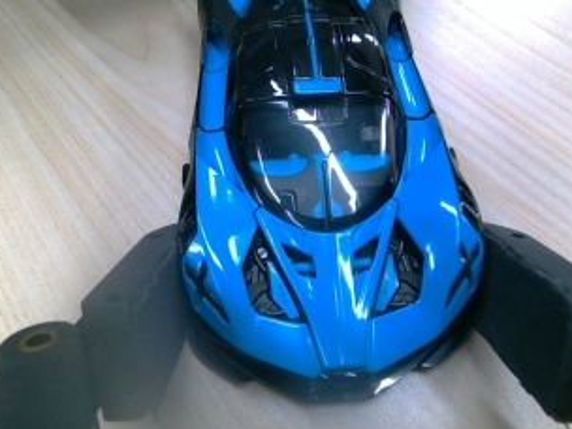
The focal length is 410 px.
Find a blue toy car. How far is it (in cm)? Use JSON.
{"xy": [332, 241], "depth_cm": 7.9}
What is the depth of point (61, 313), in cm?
10.5
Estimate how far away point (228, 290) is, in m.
0.08
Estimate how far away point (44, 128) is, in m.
0.14
